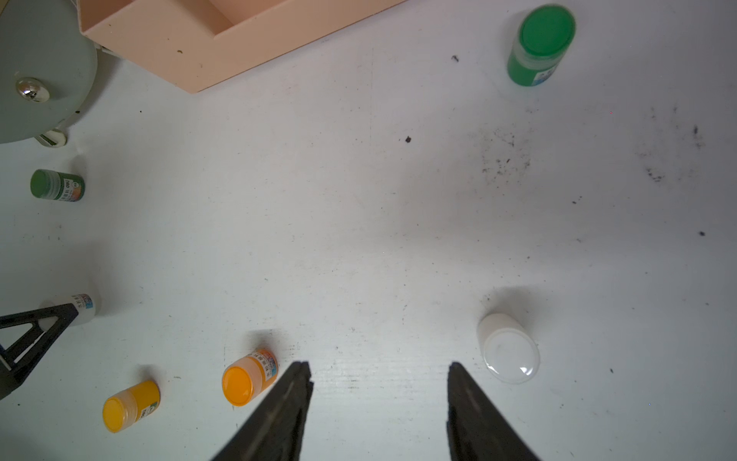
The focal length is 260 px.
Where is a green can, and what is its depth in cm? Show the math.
Position in the image: (543, 39)
Edges: (518, 32), (562, 57)
Size in pixels = √((562 − 518)² + (57 − 32)²) = 51 px
Real size ≈ 3.2 cm
Depth = focal length × real size / size in pixels = 260 × 3.2 / 51 = 16.3 cm
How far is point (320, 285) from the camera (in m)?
0.24
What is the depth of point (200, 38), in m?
0.22
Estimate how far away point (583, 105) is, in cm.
18.6
